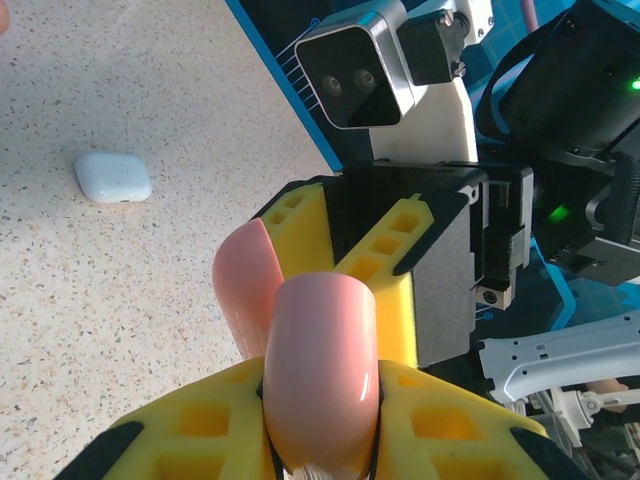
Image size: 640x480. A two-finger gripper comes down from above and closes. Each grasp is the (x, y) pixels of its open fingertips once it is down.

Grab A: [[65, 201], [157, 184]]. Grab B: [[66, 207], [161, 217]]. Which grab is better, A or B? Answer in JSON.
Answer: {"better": "A", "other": "slips"}

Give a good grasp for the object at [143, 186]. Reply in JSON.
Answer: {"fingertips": [[101, 149], [121, 216]]}

